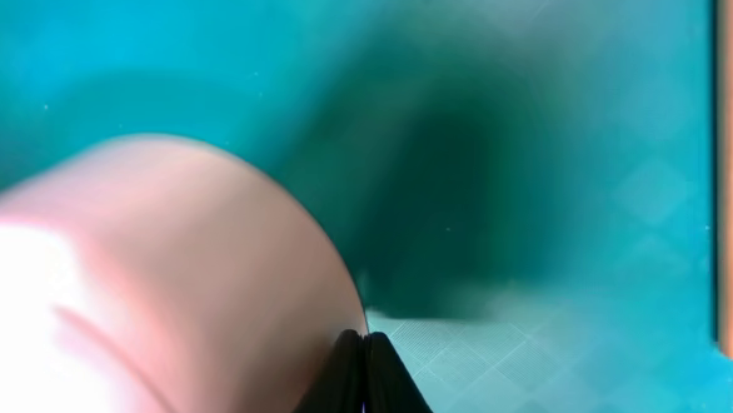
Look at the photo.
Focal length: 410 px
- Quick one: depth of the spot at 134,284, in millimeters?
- Somewhere near 93 millimeters.
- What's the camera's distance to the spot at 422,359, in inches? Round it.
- Depth: 4 inches.
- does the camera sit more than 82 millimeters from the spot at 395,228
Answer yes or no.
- Yes
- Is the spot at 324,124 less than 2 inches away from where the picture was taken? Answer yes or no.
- No
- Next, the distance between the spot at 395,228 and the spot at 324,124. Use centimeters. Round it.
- It's about 3 centimeters.
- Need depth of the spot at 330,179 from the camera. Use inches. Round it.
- It's roughly 4 inches from the lens.
